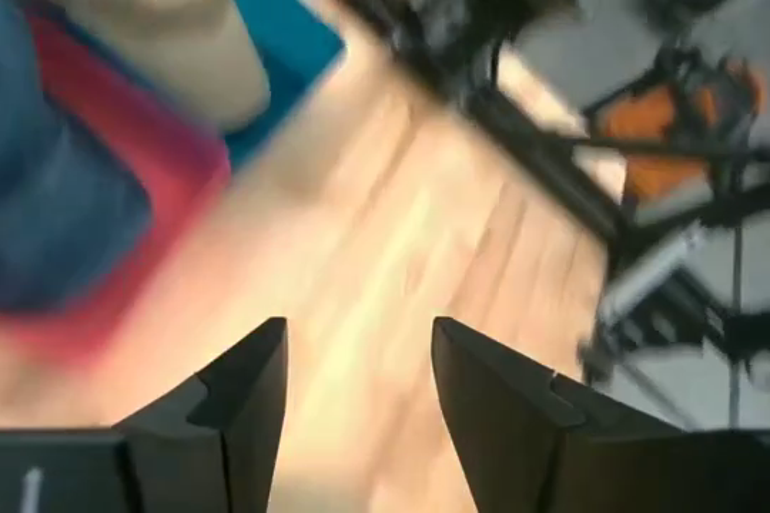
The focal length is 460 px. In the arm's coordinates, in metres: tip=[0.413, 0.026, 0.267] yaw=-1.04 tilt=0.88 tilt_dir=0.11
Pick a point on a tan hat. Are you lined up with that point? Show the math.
Tan hat: pixel (181, 42)
Where the gripper would land, going straight down: (166, 429)
Offset right in the picture ≈ -0.044 m, ignoring height (the point only appears right of the landing spot because of the viewpoint)
Offset up in the picture ≈ 0.241 m
Picture right, in the arm's axes = (cos(yaw), sin(yaw)) = (cos(-1.04), sin(-1.04)) = (0.506, -0.862)
Picture up, in the arm's axes = (-sin(yaw), cos(yaw)) = (0.862, 0.506)
Move = offset right × picture right + offset up × picture up = -0.044 × (0.506, -0.862) + 0.241 × (0.862, 0.506) = (0.185, 0.160) m
Goal = tip + move = (0.413, 0.026) + (0.185, 0.160) = (0.598, 0.186) m
Length of the move = √(0.185² + 0.160²) = 0.245 m
Lined up (within 0.02 m)? 0.245 ≥ 0.02, so no
